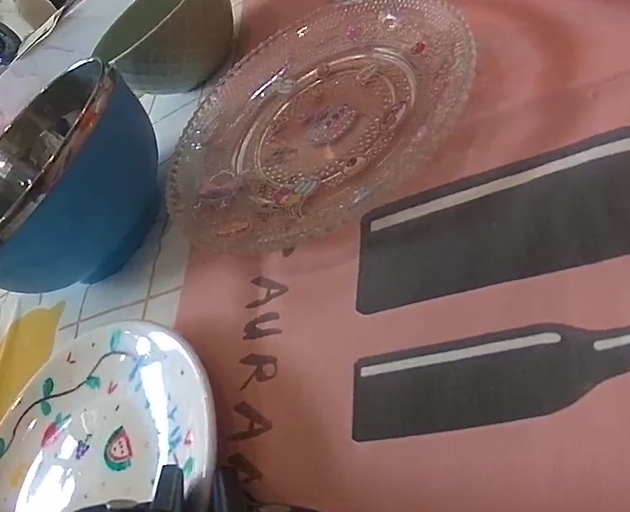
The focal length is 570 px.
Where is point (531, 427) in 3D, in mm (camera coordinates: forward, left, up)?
(128, -54, -38)

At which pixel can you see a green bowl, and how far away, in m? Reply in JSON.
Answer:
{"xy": [171, 31], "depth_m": 0.288}

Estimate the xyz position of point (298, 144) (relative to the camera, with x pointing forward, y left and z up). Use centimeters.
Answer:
(24.3, 0.6, 4.7)

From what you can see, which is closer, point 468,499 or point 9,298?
point 468,499

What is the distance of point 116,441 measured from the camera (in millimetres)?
174

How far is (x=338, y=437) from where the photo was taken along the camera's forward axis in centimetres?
15.4

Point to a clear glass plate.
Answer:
(324, 127)

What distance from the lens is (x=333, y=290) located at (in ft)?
0.612

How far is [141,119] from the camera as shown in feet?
0.821

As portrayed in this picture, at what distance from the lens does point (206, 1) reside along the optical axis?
297 millimetres

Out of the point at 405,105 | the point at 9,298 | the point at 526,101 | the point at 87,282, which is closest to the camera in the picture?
the point at 526,101

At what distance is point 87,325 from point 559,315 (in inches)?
8.26

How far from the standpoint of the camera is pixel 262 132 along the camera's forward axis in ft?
0.857

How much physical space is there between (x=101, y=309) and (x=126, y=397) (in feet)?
0.293

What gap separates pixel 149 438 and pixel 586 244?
14.3 centimetres

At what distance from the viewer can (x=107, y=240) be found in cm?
24.1

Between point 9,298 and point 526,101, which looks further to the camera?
point 9,298

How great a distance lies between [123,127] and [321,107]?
8.6cm

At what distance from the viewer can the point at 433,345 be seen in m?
0.155
